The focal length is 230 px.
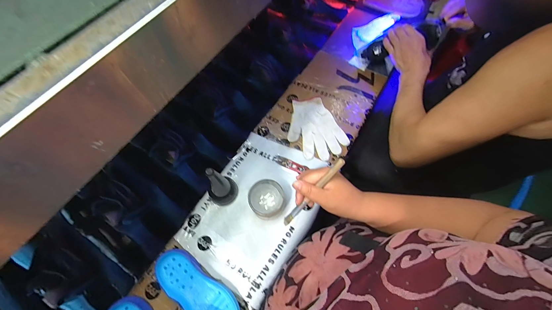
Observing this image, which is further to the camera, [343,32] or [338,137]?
[343,32]

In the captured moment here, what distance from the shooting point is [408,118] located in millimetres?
530

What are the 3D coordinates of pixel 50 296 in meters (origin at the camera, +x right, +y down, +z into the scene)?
(-0.484, 0.304, 0.498)

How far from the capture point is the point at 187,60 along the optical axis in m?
0.29

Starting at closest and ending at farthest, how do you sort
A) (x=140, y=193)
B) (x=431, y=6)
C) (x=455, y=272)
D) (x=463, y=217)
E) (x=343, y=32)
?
1. (x=455, y=272)
2. (x=463, y=217)
3. (x=140, y=193)
4. (x=343, y=32)
5. (x=431, y=6)

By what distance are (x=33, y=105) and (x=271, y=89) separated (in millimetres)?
632

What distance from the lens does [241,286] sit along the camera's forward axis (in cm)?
49.3

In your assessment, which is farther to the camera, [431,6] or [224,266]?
[431,6]

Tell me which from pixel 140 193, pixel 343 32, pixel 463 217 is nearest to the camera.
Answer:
pixel 463 217

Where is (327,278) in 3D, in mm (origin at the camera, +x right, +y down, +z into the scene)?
(73, 176, 332)

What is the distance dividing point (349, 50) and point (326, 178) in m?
0.61

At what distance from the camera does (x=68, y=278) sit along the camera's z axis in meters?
0.52

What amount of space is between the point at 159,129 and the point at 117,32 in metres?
0.49

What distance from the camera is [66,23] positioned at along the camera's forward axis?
23.4cm

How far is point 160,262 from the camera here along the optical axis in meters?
0.50

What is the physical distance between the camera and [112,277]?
0.56 meters

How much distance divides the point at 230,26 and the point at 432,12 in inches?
44.15

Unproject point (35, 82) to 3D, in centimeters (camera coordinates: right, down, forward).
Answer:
(-20.3, -6.1, 19.6)

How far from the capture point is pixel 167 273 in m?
0.49

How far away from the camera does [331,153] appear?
62.2cm

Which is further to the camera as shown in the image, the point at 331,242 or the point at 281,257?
the point at 281,257

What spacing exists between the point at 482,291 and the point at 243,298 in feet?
1.36

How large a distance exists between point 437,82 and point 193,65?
622 mm
